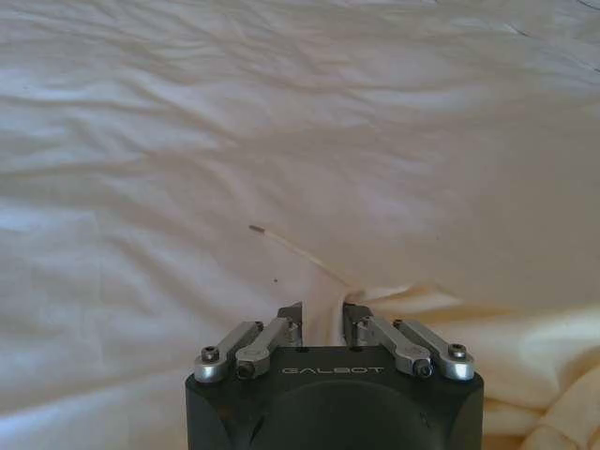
Between the surface at x=212, y=285 and the surface at x=41, y=337, the distance is 10.0cm.
The offset in depth of the surface at x=212, y=285 relative to the surface at x=131, y=401 is 5.0cm.
In the real scene, the surface at x=67, y=284 and the surface at x=131, y=401 are separated by 9.1cm, point to point.
The image puts the surface at x=41, y=337 at a depth of 21.2cm.
The camera sees the surface at x=57, y=297 at a depth of 22.8cm.
When the surface at x=378, y=238 and the surface at x=67, y=284 are compared by camera distance, the farther is the surface at x=378, y=238.
From the viewpoint of this photo, the surface at x=7, y=256 is 24.1cm away.
Straight-line distance, the surface at x=57, y=297 to the surface at x=7, y=256: 5.0cm.
